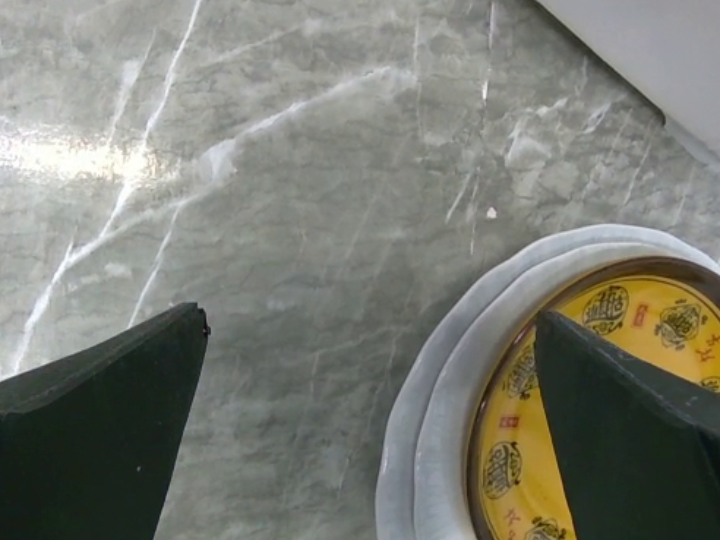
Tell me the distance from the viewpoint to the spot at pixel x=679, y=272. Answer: 0.223 m
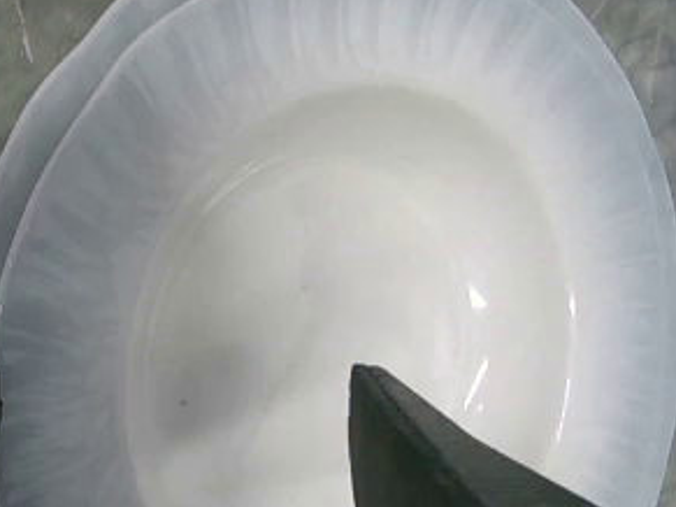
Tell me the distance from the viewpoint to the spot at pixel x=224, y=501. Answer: 0.209 m
